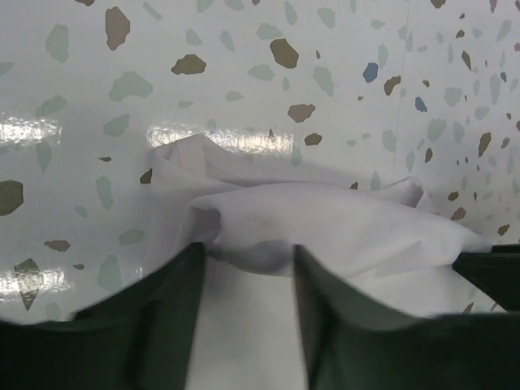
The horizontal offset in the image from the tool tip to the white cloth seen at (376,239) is 83 mm to the right.
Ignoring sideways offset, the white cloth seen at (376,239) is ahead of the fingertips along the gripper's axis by 38 mm.
